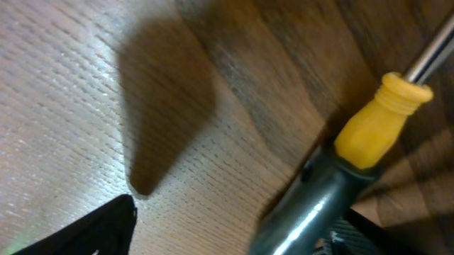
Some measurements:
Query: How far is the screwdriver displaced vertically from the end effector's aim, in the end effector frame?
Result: 1.4 in up.
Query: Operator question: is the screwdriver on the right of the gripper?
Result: Yes.
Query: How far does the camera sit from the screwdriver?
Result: 2.5 in.
